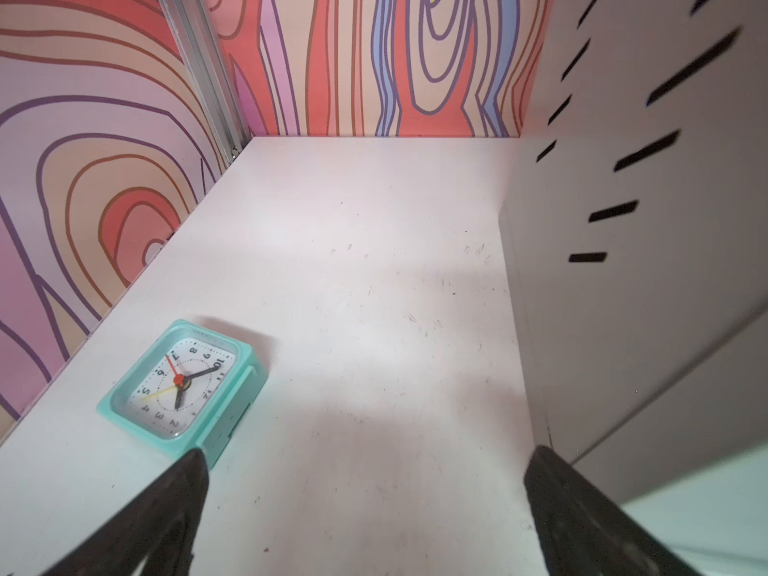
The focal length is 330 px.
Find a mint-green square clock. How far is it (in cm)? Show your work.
Pixel: (180, 401)
Edge pixels: (140, 358), (239, 420)
Span in pixels = √((239 − 140)² + (420 − 358)²) = 117 px
Actual span ≈ 6.4 cm
Distance = focal length × actual span / span in pixels = 330 × 6.4 / 117 = 18.1 cm
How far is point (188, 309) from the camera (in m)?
0.244
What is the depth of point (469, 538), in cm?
14.3
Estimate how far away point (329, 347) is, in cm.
21.1
